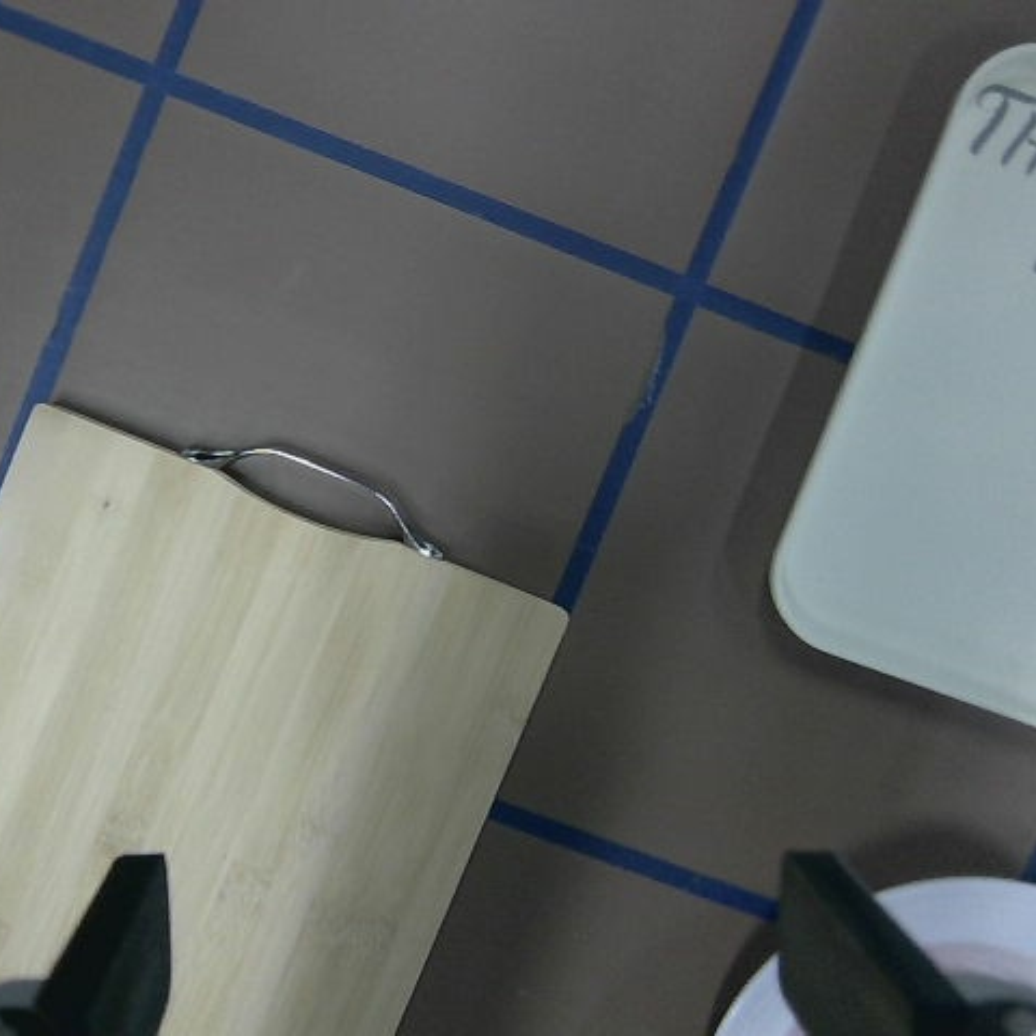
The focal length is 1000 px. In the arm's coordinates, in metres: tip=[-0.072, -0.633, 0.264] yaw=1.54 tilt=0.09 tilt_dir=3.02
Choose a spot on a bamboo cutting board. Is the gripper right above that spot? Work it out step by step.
Bamboo cutting board: at (225, 685)
Where the gripper would land: (417, 644)
Error right in the picture ≈ -0.082 m
Error up in the picture ≈ -0.015 m
Picture right, in the arm's axes = (cos(yaw), sin(yaw)) = (cos(1.54), sin(1.54)) = (0.031, 1.000)
Picture up, in the arm's axes = (-sin(yaw), cos(yaw)) = (-1.000, 0.031)
Move = error right · picture right + error up · picture up = -0.082 · (0.031, 1.000) + (-0.015) · (-1.000, 0.031) = (0.012, -0.082) m
Goal = tip + move = (-0.072, -0.633) + (0.012, -0.082) = (-0.060, -0.715) m
Distance to move = √(0.012² + (-0.082)²) = 0.083 m
Lined up (within 0.02 m)? 0.083 ≥ 0.02, so no
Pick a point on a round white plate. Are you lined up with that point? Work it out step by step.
Round white plate: at (998, 933)
Where the gripper would land: (417, 644)
Error right in the picture ≈ 0.240 m
Error up in the picture ≈ -0.126 m
Picture right, in the arm's axes = (cos(yaw), sin(yaw)) = (cos(1.54), sin(1.54)) = (0.031, 1.000)
Picture up, in the arm's axes = (-sin(yaw), cos(yaw)) = (-1.000, 0.031)
Move = error right · picture right + error up · picture up = 0.240 · (0.031, 1.000) + (-0.126) · (-1.000, 0.031) = (0.133, 0.236) m
Goal = tip + move = (-0.072, -0.633) + (0.133, 0.236) = (0.061, -0.397) m
Distance to move = √(0.133² + 0.236²) = 0.271 m
Lined up (within 0.02 m)? 0.271 ≥ 0.02, so no
